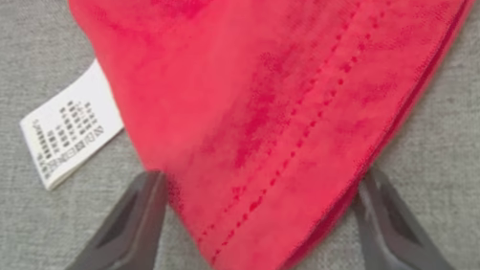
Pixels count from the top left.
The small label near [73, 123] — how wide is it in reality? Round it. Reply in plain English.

Approximately 3 cm.

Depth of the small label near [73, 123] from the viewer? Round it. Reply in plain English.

About 13 cm from the camera.

